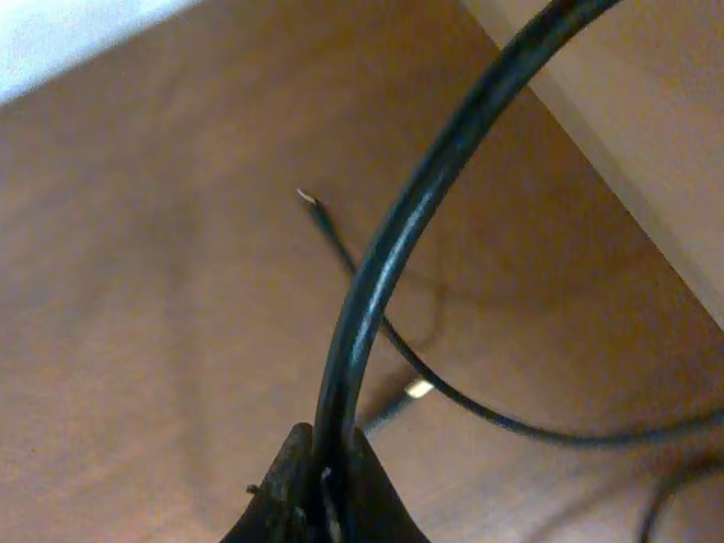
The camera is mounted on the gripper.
Check the photo: how much farther is the spot at pixel (172, 145) than the spot at pixel (261, 454) in mm?
52mm
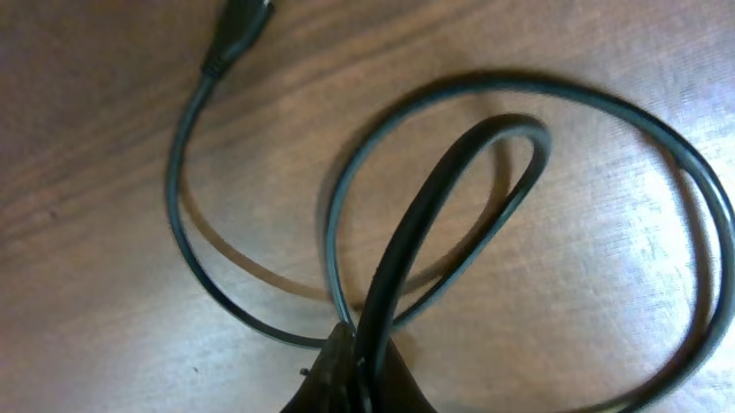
Check the photo: how much farther is the spot at pixel (538, 313) than the spot at pixel (703, 108) in mm?
47mm
